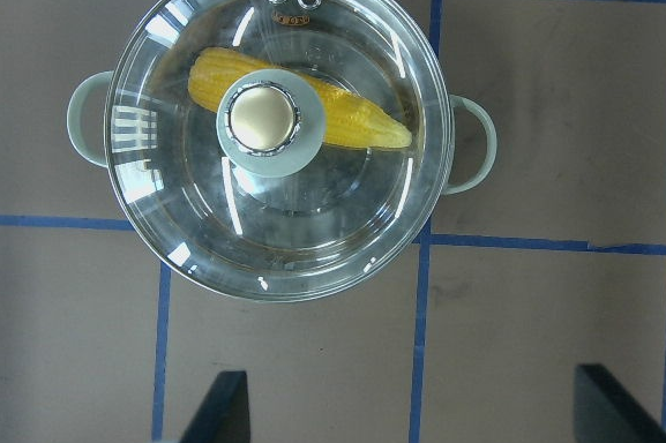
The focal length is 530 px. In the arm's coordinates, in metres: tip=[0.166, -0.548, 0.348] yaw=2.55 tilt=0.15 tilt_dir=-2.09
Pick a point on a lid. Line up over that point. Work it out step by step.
Lid: pixel (268, 197)
Going straight down, the gripper lands at: (386, 264)
Offset right in the image ≈ -0.101 m
Offset up in the image ≈ 0.063 m
Image right, in the arm's axes = (cos(yaw), sin(yaw)) = (cos(2.55), sin(2.55)) = (-0.830, 0.558)
Image up, in the arm's axes = (-sin(yaw), cos(yaw)) = (-0.558, -0.830)
Move = offset right * image right + offset up * image up = -0.101 * (-0.830, 0.558) + 0.063 * (-0.558, -0.830) = (0.049, -0.109) m
New position = tip + move = (0.166, -0.548) + (0.049, -0.109) = (0.215, -0.657) m
Distance to move = sqrt(0.049^2 + (-0.109)^2) = 0.120 m
Already lined up (within 0.02 m)? 0.120 >= 0.02, so no
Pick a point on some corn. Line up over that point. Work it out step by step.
Corn: pixel (358, 124)
Going straight down, the gripper lands at: (386, 264)
Offset right in the image ≈ -0.022 m
Offset up in the image ≈ 0.118 m
Image right, in the arm's axes = (cos(yaw), sin(yaw)) = (cos(2.55), sin(2.55)) = (-0.830, 0.558)
Image up, in the arm's axes = (-sin(yaw), cos(yaw)) = (-0.558, -0.830)
Move = offset right * image right + offset up * image up = -0.022 * (-0.830, 0.558) + 0.118 * (-0.558, -0.830) = (-0.048, -0.110) m
New position = tip + move = (0.166, -0.548) + (-0.048, -0.110) = (0.118, -0.658) m
Distance to move = sqrt((-0.048)^2 + (-0.110)^2) = 0.120 m
Already lined up (within 0.02 m)? 0.120 >= 0.02, so no
